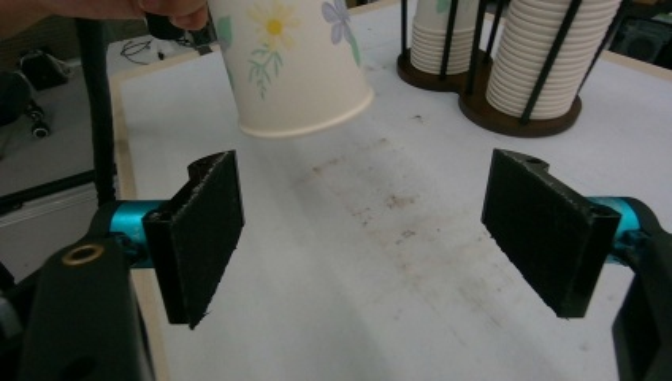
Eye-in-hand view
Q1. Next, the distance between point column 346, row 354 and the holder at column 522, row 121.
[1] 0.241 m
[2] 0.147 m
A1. 1

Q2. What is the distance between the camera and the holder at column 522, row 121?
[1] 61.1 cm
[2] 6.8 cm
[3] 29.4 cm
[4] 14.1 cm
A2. 3

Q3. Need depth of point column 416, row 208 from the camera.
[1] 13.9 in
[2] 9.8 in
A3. 2

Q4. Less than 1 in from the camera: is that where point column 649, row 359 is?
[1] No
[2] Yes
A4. 1

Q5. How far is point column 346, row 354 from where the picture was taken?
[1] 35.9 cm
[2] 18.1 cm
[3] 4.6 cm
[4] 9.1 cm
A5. 2

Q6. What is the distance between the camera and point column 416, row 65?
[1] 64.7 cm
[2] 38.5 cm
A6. 2

